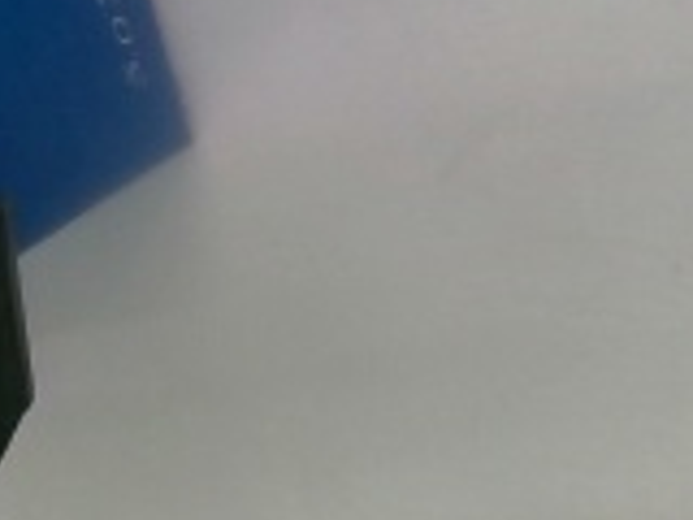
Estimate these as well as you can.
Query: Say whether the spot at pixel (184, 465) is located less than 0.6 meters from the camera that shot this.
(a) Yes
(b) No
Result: (a) Yes
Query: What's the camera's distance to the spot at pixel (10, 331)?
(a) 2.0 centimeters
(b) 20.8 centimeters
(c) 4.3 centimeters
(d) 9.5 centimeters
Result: (d) 9.5 centimeters
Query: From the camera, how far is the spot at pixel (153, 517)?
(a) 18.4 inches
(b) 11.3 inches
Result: (b) 11.3 inches
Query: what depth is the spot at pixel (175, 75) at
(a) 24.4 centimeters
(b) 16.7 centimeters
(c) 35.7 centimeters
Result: (a) 24.4 centimeters
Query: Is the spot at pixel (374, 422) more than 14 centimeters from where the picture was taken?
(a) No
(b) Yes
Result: (b) Yes
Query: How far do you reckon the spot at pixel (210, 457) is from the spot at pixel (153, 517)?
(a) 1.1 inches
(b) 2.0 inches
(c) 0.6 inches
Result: (a) 1.1 inches
